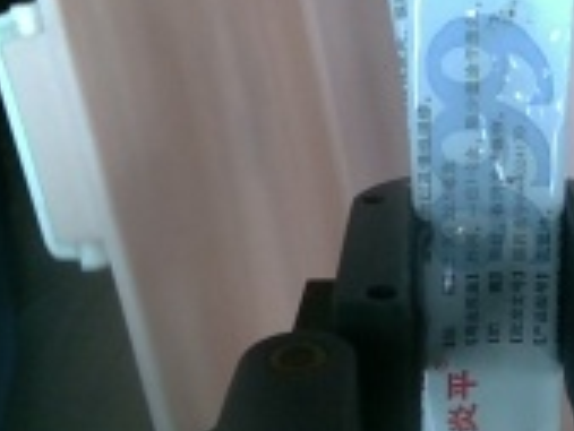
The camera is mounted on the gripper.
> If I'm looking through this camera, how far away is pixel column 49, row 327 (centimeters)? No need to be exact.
34 cm
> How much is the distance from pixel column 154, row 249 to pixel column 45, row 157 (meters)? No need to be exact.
0.02 m
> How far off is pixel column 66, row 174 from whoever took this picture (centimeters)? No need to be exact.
12 cm
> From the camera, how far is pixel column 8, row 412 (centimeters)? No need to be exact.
36 cm
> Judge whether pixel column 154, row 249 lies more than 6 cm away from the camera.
Yes
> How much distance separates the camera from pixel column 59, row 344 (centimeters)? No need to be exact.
34 cm
